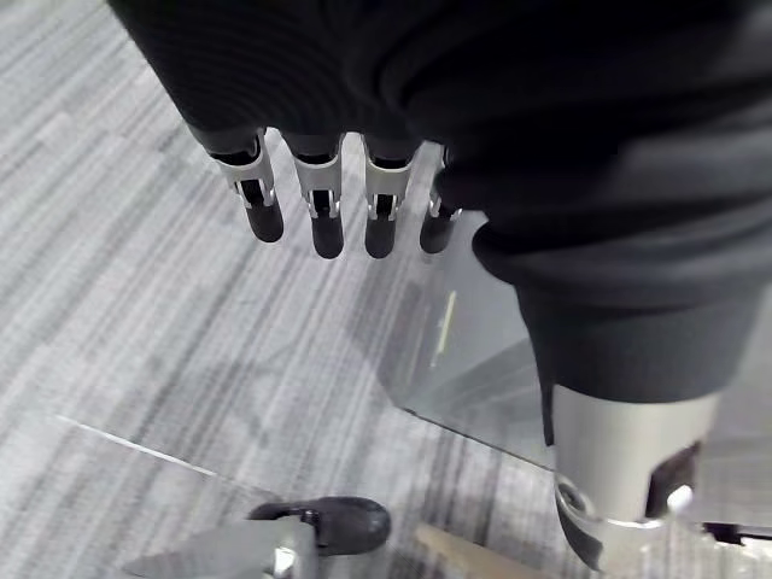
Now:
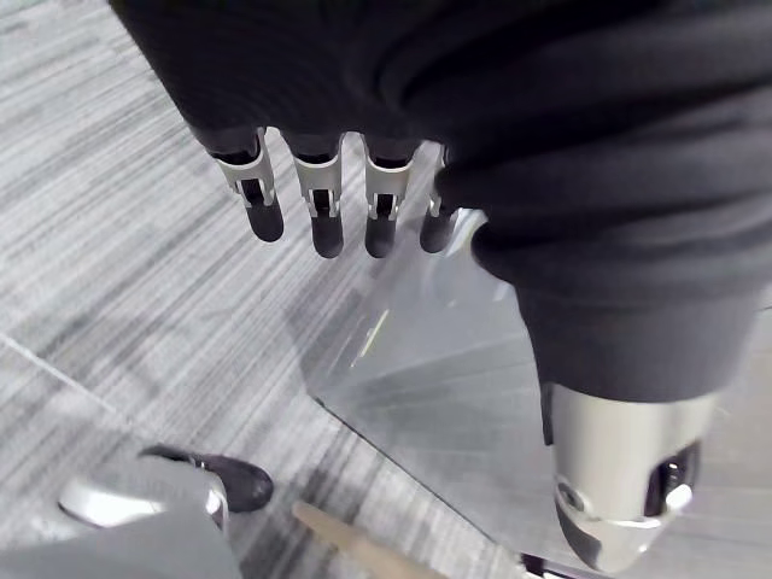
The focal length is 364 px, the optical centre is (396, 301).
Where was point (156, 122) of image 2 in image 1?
[176, 188]
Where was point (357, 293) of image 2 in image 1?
[415, 285]
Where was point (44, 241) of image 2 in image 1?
[112, 332]
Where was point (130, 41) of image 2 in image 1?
[132, 124]
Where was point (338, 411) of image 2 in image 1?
[433, 417]
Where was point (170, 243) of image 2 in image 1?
[220, 296]
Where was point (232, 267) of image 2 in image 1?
[283, 301]
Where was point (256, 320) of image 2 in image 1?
[321, 346]
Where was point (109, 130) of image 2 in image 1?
[138, 212]
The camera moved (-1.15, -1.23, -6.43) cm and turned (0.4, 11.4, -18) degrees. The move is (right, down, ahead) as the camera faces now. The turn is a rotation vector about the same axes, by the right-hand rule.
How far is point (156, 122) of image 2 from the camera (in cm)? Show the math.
Same point in image 1: (176, 188)
Lens distortion: small
Corrected for the turn = (176, 188) rotated by (-0.4, -11.4, 18) degrees = (120, 91)
Disparity in x = 120 - 156 = -36 px
Pixels from centre = 120 - 396 = -276 px
Depth = (focal length × move right - pixels from centre × move ahead) / disparity = (364 × (-1.15) - (-276) × (-6.43)) / (-36) = (-418.6 - 1774.68) / (-36) = -2193.28 / (-36) = 60.9 cm
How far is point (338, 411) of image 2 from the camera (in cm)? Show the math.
Same point in image 1: (433, 417)
Lens distortion: small
Corrected for the turn = (433, 417) rotated by (-0.4, -11.4, 18) degrees = (323, 415)
Disparity in x = 323 - 338 = -15 px
Pixels from centre = 323 - 396 = -73 px
Depth = (focal length × move right - pixels from centre × move ahead) / disparity = (364 × (-1.15) - (-73) × (-6.43)) / (-15) = (-418.6 - 469.39) / (-15) = -887.99 / (-15) = 59.2 cm
